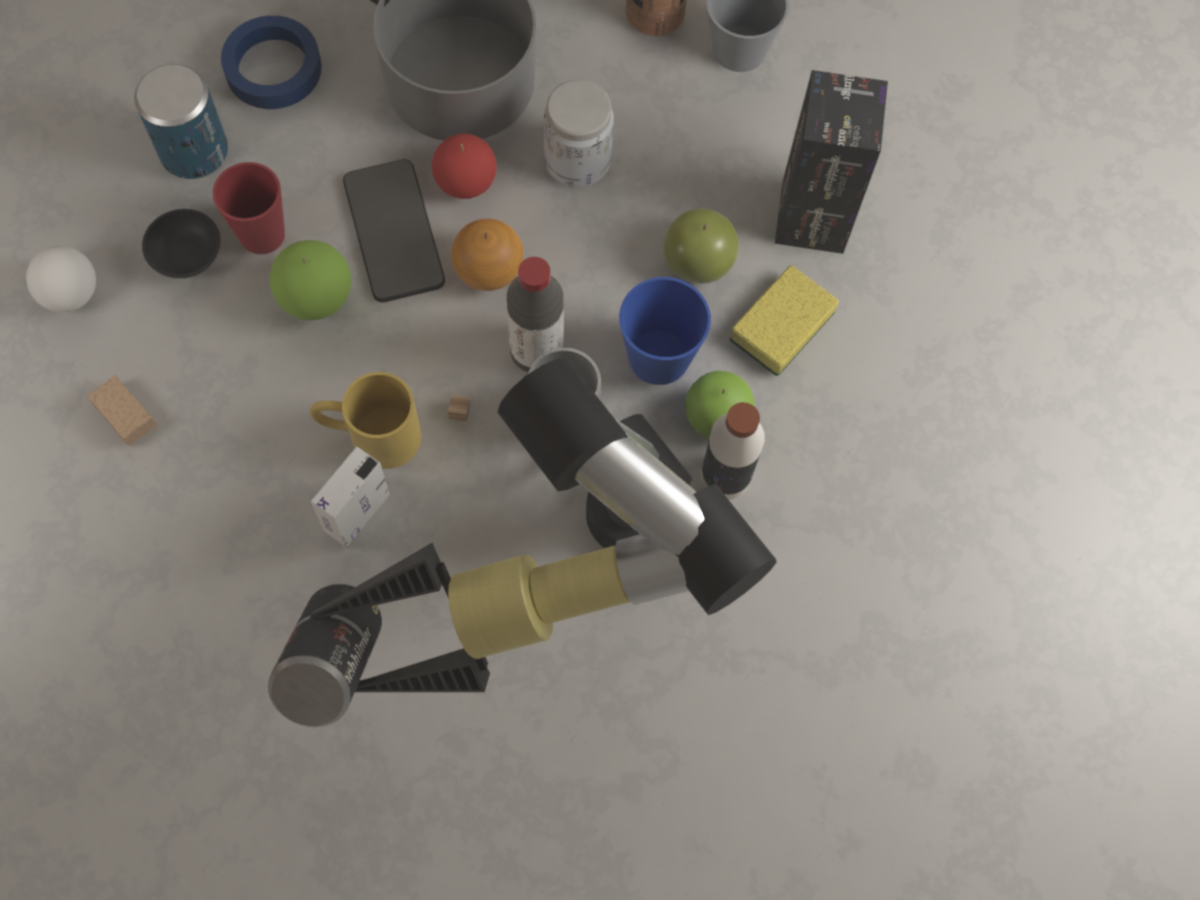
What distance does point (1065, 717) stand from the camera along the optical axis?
4.748ft

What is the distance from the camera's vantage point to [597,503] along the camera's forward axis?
147.5cm

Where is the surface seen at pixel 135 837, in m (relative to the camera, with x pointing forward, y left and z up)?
(1.385, 0.421, -0.351)

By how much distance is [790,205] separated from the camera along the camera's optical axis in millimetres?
1545

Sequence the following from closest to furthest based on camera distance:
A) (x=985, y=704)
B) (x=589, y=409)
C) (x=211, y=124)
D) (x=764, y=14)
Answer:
(x=589, y=409) → (x=985, y=704) → (x=211, y=124) → (x=764, y=14)

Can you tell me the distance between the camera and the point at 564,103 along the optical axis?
1557mm

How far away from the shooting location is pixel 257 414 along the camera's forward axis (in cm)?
153.6

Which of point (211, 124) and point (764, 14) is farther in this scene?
point (764, 14)

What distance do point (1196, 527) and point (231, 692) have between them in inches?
37.57

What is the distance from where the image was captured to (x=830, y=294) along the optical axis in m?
1.572

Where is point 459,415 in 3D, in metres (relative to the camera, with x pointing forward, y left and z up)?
(1.528, 0.140, 0.034)

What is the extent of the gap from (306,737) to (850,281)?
721 millimetres

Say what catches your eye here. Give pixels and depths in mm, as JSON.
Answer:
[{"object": "ball", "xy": [61, 279], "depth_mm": 1516}, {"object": "cup", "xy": [663, 328], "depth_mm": 1573}]

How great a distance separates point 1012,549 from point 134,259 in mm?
944

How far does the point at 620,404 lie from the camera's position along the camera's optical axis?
5.087 feet

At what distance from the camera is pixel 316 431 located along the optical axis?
5.024ft

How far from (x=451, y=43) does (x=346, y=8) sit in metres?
0.129

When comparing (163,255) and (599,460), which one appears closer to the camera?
(599,460)
